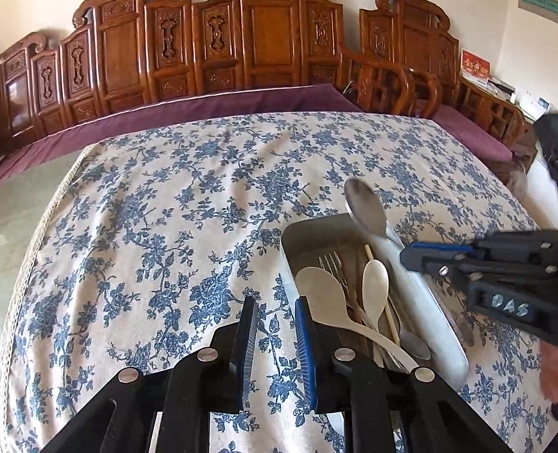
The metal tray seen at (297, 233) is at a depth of 27.1 cm.
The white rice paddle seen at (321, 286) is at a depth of 24.7 cm.
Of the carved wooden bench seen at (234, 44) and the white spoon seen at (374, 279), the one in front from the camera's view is the white spoon.
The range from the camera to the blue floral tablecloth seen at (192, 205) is 35.8 cm.
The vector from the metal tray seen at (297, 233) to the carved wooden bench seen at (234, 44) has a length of 111.1 cm.
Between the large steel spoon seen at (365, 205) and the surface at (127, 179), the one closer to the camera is the large steel spoon seen at (365, 205).
